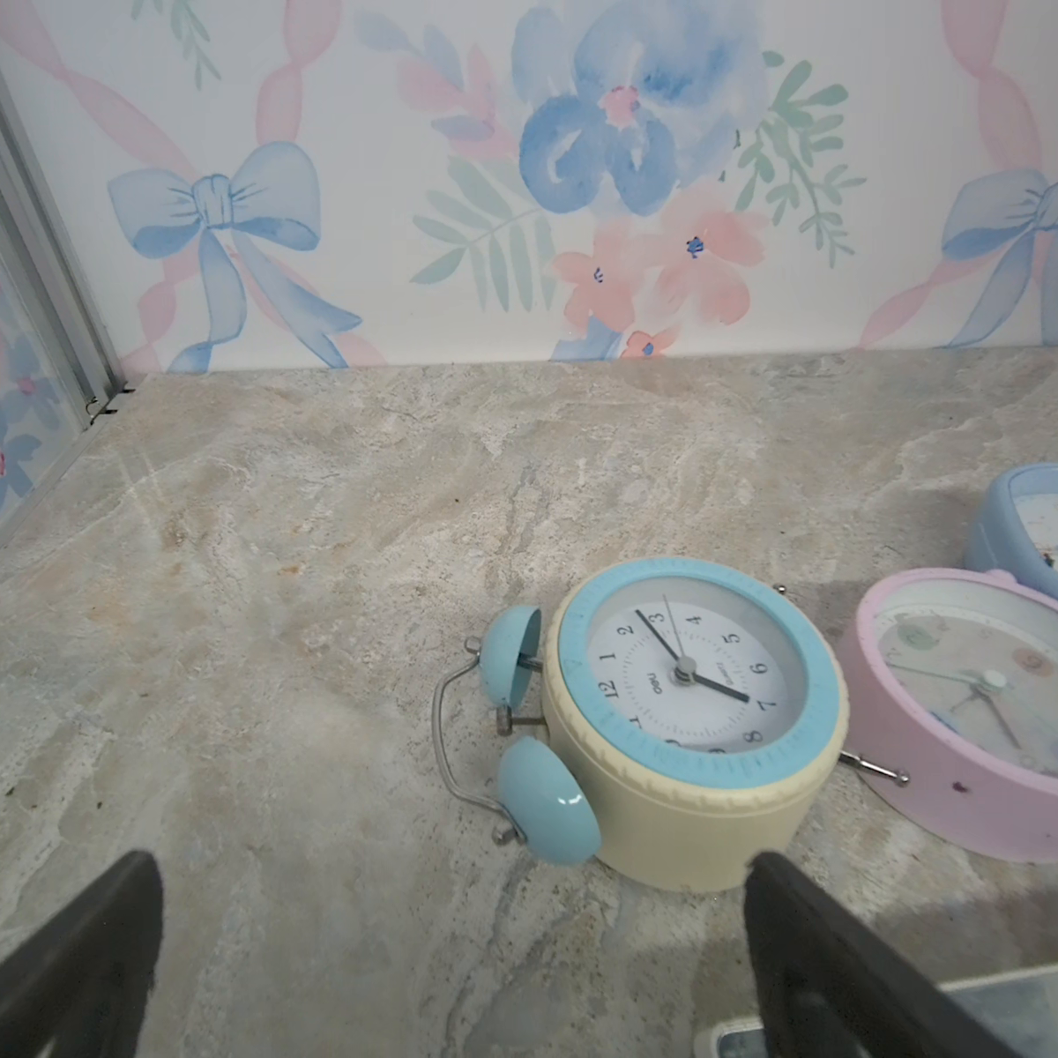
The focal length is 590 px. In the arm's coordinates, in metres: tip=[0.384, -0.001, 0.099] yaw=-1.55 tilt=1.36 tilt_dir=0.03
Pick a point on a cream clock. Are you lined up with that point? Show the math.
Cream clock: pixel (692, 722)
Where the gripper would land if lowered straight down: (484, 1036)
Offset right in the picture ~ 0.061 m
Offset up in the picture ~ 0.055 m
Picture right, in the arm's axes = (cos(yaw), sin(yaw)) = (cos(-1.55), sin(-1.55)) = (0.021, -1.000)
Picture up, in the arm's axes = (-sin(yaw), cos(yaw)) = (1.000, 0.021)
Move = offset right * picture right + offset up * picture up = 0.061 * (0.021, -1.000) + 0.055 * (1.000, 0.021) = (0.056, -0.060) m
Target = tip + move = (0.384, -0.001) + (0.056, -0.060) = (0.440, -0.061) m
Distance to move = sqrt(0.056**2 + (-0.060)**2) = 0.082 m
Lined up (within 0.02 m)? 0.082 >= 0.02, so no
